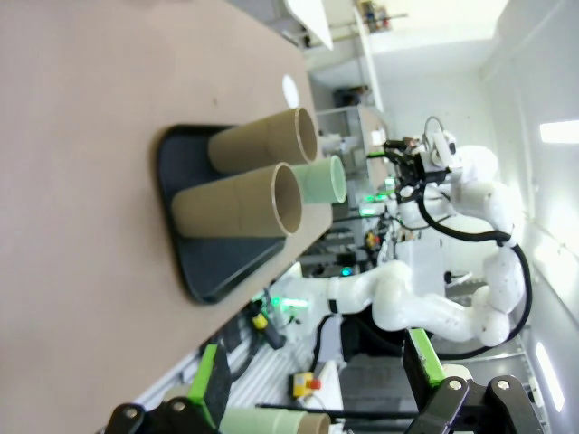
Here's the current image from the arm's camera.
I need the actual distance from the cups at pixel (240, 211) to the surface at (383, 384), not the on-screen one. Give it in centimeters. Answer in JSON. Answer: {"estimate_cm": 397}
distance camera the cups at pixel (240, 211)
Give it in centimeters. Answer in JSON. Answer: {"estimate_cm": 36}
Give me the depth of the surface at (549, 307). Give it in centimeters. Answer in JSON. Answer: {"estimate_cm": 292}
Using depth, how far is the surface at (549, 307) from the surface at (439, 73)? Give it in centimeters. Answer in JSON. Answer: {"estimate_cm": 360}
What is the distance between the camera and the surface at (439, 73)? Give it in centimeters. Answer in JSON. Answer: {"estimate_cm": 426}
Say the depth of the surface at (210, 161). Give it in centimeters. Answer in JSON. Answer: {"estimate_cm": 51}
